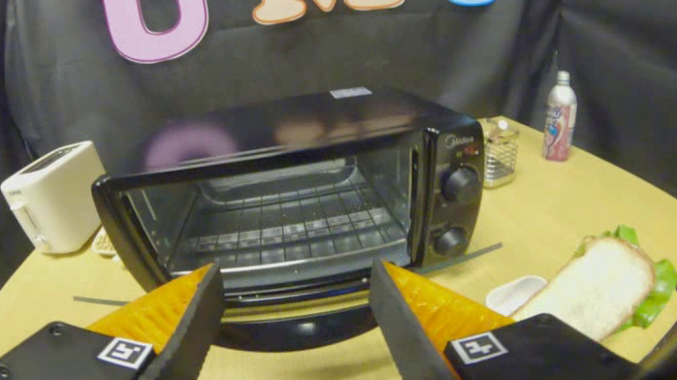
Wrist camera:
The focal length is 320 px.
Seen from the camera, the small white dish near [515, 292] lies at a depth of 0.251 m.
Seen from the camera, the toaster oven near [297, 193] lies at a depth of 0.444 m.
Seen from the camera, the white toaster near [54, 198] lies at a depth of 0.353 m.
